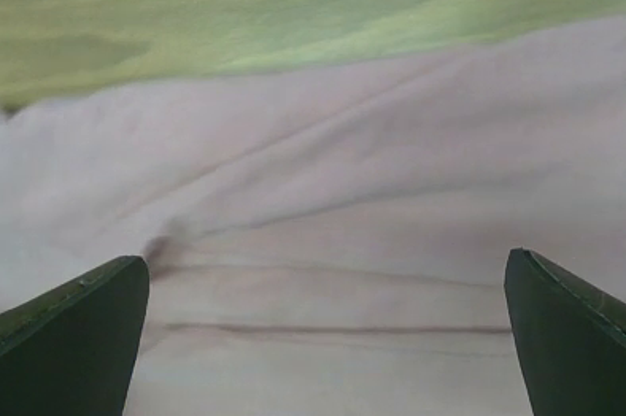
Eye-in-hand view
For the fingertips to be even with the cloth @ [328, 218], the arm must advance 8 cm.
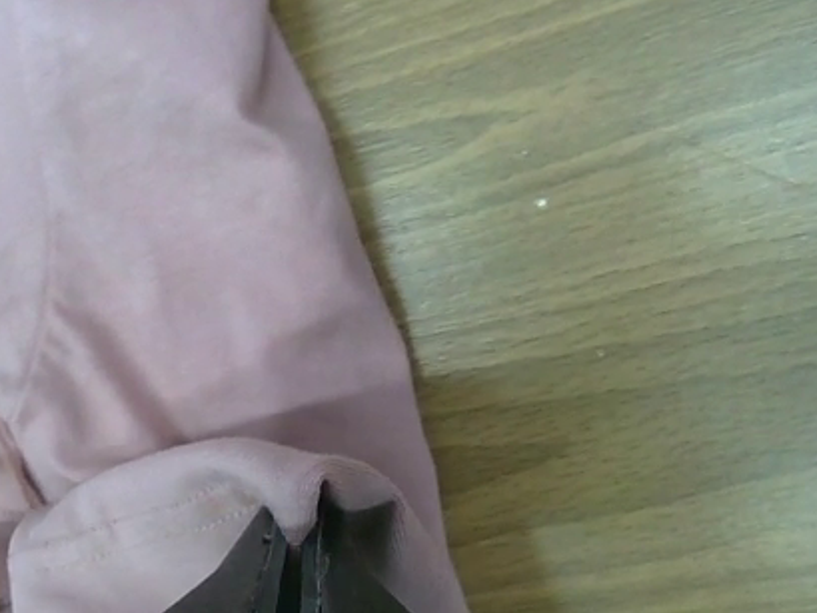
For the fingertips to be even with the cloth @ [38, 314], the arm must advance 6 cm.
